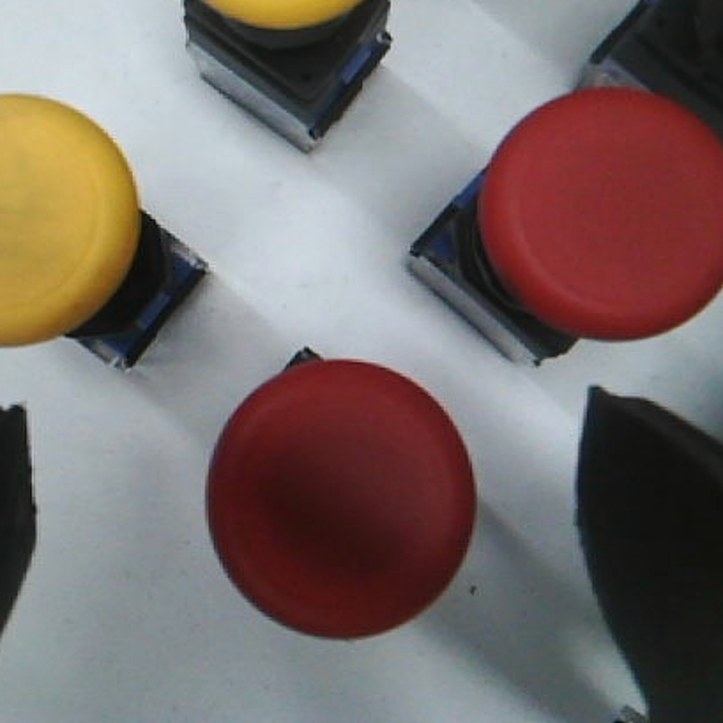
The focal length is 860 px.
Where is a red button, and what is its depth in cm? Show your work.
Location: (342, 497)
Endpoints: (341, 361), (341, 637)
Span in the image = 637 - 361 = 276 px
Physical span: about 3.8 cm
Depth = focal length * physical span / span in the image = 860 * 3.8 / 276 = 11.8 cm
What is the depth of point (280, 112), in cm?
18.5
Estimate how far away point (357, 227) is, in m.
0.202
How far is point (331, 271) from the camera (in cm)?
20.0
